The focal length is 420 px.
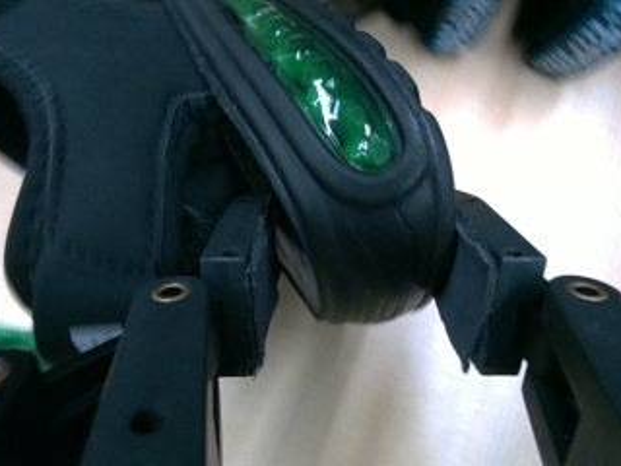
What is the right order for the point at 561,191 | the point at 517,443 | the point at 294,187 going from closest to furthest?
the point at 294,187
the point at 517,443
the point at 561,191

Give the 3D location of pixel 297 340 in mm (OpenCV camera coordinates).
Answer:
(-5, 40, 156)

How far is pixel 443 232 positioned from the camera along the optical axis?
0.286ft

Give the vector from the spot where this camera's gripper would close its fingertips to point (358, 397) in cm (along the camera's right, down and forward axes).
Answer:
(0.9, 6.3, 4.2)

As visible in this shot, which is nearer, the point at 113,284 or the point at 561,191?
the point at 113,284

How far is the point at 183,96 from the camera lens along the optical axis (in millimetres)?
95

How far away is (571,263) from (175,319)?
15.2 cm

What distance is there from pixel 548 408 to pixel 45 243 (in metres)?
0.101

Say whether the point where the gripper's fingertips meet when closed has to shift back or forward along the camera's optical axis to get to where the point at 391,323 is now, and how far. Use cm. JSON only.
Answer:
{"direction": "forward", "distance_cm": 4.8}

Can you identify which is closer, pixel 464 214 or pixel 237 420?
pixel 464 214

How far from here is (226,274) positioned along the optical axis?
76 millimetres

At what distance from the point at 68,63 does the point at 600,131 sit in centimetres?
19.2

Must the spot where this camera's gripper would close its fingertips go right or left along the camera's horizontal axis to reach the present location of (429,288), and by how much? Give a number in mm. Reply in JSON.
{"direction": "right", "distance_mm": 18}

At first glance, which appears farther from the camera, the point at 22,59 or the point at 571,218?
the point at 571,218

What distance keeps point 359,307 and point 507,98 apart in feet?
0.446

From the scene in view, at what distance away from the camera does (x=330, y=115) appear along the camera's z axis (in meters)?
0.087

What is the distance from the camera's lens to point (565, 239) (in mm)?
160

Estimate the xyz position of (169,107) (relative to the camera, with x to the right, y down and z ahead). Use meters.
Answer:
(-0.031, -0.028, 0.094)

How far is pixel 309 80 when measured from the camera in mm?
88

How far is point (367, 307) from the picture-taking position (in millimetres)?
92

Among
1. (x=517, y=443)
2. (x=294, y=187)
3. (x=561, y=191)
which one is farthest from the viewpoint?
(x=561, y=191)

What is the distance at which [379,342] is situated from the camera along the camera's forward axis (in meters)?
0.154

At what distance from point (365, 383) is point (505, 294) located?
0.287ft

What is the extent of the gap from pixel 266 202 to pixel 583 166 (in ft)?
0.469

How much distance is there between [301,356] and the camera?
155 mm

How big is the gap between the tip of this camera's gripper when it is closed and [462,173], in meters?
0.085

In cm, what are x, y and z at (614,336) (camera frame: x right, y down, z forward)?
(4.4, 1.5, 6.0)
